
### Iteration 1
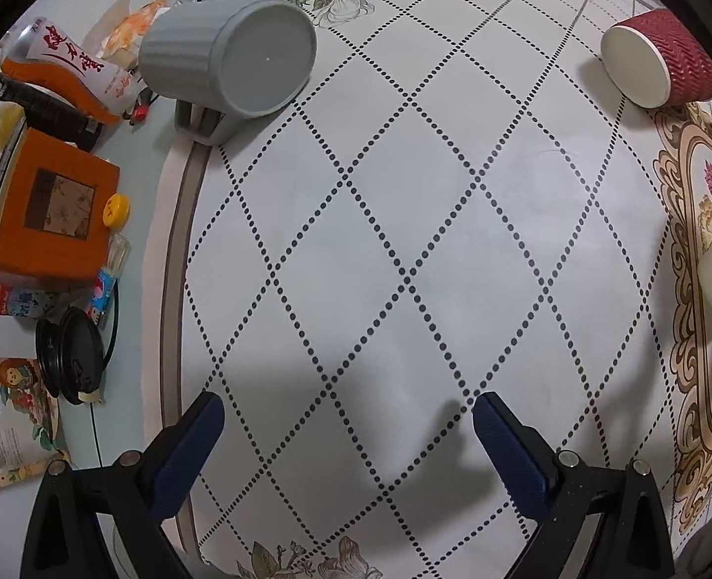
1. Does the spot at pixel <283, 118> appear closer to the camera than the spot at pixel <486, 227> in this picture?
No

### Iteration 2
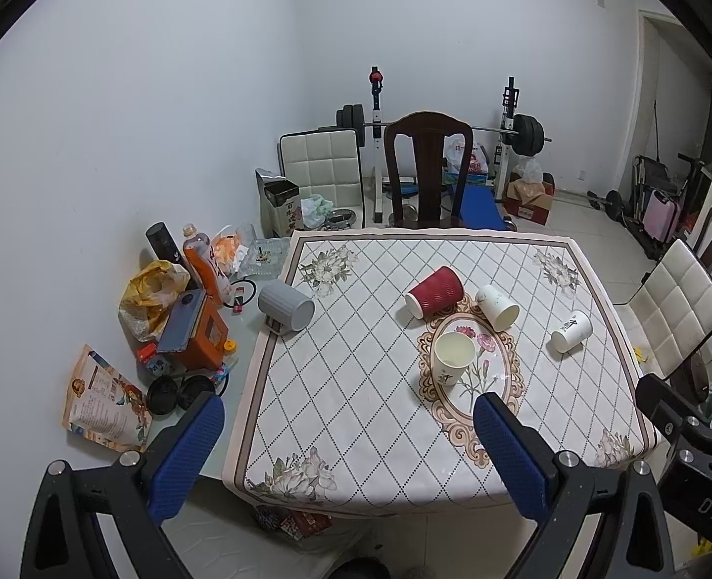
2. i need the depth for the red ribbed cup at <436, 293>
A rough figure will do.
61 cm, roughly.
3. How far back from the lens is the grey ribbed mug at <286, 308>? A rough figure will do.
I'd say 60 cm.
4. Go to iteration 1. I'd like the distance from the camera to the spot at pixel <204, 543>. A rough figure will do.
It's roughly 15 cm from the lens.
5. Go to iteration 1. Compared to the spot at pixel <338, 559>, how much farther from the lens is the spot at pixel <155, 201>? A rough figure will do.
The spot at pixel <155, 201> is farther by 7 cm.
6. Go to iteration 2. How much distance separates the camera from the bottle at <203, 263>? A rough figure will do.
Maybe 63 cm.
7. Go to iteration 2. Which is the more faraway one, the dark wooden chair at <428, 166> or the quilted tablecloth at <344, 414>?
The more distant is the dark wooden chair.
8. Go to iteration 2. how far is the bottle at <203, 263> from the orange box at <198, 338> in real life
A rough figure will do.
approx 19 cm
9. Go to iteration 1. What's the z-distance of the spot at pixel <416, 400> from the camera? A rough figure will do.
13 cm, roughly.
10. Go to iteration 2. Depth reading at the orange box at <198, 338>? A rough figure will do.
52 cm, roughly.
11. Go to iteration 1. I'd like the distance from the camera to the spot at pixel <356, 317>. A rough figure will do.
It's 14 cm away.
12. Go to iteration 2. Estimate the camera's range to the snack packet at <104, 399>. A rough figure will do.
39 cm from the camera.
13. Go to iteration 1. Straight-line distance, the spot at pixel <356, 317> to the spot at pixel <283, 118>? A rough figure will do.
Roughly 13 cm in a straight line.
